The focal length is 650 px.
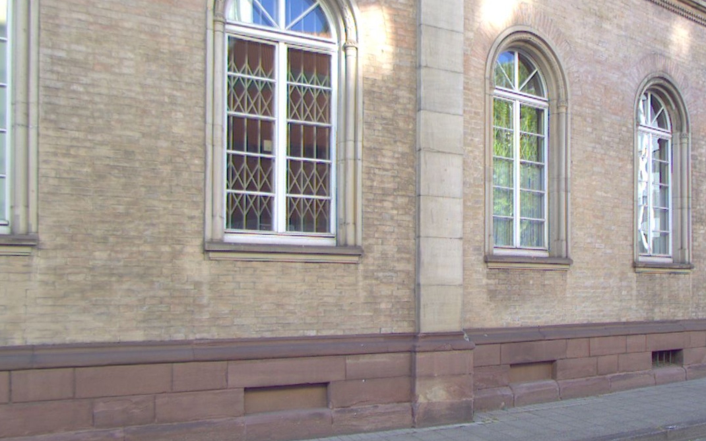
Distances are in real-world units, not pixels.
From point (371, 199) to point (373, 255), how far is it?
0.56 meters

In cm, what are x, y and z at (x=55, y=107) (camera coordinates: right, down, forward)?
(-243, -88, 575)

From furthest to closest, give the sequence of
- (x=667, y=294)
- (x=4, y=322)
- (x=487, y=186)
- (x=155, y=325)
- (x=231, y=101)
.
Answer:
(x=667, y=294) → (x=487, y=186) → (x=231, y=101) → (x=155, y=325) → (x=4, y=322)

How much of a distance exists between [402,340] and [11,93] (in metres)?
4.06

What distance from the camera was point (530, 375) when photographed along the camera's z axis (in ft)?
26.4

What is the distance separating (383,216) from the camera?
22.4ft

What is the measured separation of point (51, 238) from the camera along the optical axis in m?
5.68

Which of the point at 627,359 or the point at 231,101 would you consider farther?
the point at 627,359

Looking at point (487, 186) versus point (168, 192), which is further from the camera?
point (487, 186)

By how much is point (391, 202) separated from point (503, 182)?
2.29 meters

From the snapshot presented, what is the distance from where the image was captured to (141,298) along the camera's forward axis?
585cm

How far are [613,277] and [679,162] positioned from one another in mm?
2558

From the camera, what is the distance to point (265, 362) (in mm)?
6160

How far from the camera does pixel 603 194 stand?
8.99 meters

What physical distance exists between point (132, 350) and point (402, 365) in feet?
8.54

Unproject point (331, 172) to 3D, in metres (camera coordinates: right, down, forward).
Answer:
(-0.21, -0.48, 6.88)

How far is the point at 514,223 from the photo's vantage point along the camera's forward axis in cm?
835

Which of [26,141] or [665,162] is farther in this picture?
[665,162]

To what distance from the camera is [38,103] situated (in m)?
5.74

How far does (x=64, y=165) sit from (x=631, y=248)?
744cm

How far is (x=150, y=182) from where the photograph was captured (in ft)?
19.7

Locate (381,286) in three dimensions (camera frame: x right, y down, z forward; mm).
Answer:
(306, 664, 6766)

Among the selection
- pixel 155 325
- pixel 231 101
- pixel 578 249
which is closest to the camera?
pixel 155 325
